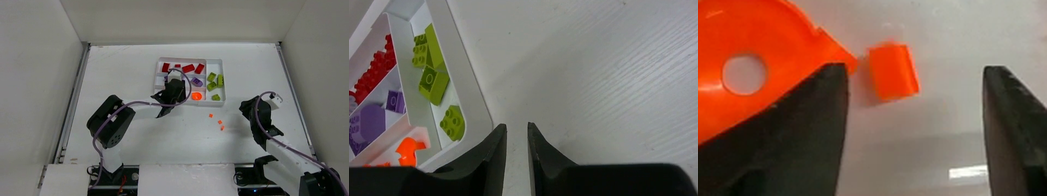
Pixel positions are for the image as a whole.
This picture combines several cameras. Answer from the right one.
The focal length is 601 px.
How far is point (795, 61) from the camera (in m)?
0.17
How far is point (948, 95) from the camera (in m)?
0.19
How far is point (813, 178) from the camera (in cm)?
11.8
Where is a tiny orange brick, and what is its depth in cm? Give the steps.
Location: (893, 71)
Opposite edges: (884, 44), (899, 99)
Size in the image = √((899 − 884)² + (99 − 44)²) = 57 px
Actual size ≈ 1.7 cm
Distance = focal length × actual size ÷ size in the image = 601 × 1.7 ÷ 57 = 17.9 cm
